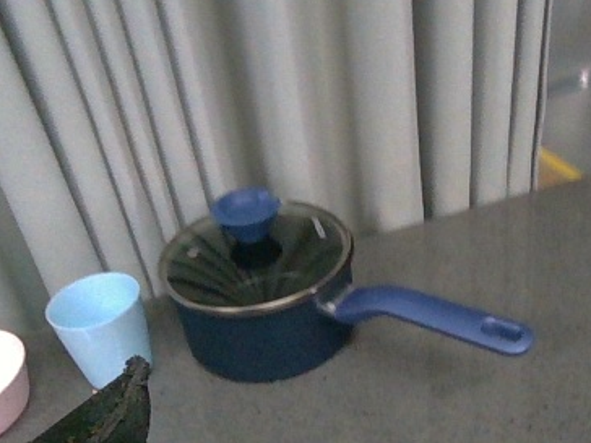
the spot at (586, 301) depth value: 58.2 cm
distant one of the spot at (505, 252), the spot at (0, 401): The spot at (505, 252)
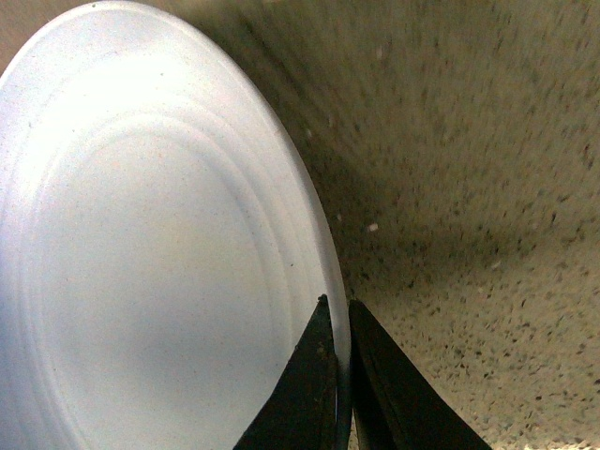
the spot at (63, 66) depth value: 15.2 cm
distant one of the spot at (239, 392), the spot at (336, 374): The spot at (239, 392)
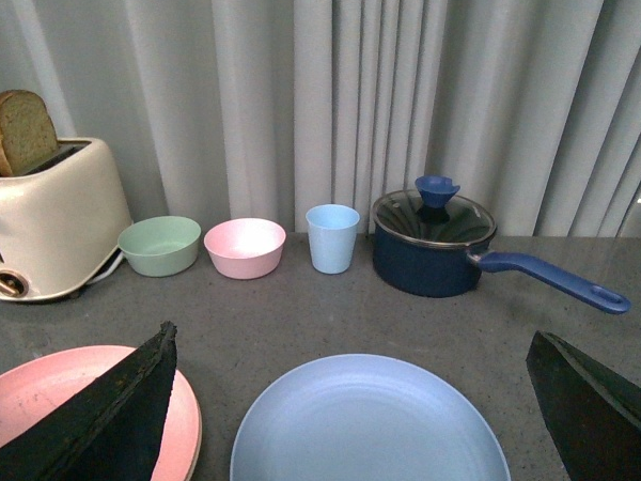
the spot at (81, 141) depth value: 62.4 cm
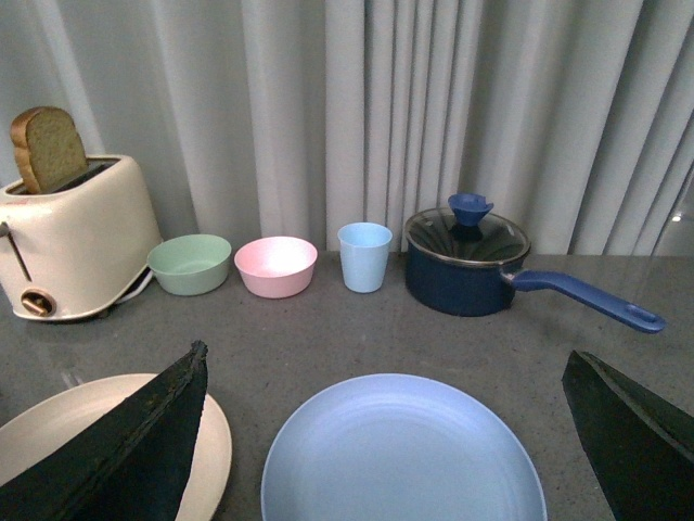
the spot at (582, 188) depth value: 67.3 cm
